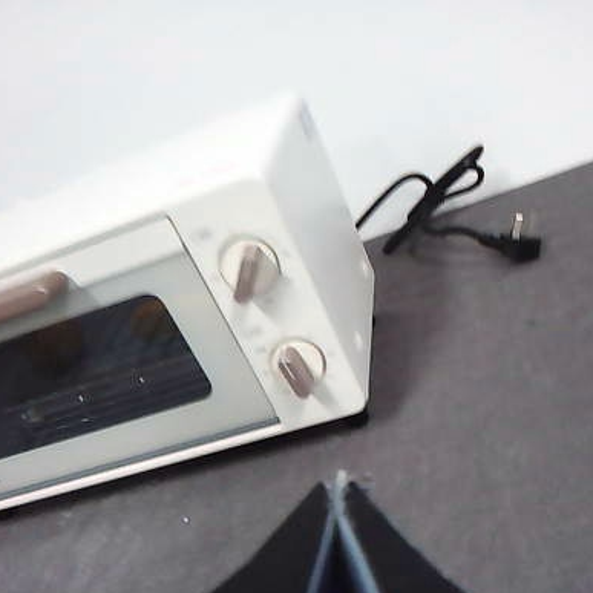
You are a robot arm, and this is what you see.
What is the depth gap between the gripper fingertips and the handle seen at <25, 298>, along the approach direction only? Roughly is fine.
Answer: 28 centimeters.
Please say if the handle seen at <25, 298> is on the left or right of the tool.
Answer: Left.
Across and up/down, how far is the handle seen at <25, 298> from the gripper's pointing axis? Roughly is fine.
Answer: 18 centimeters left; 4 centimeters down.
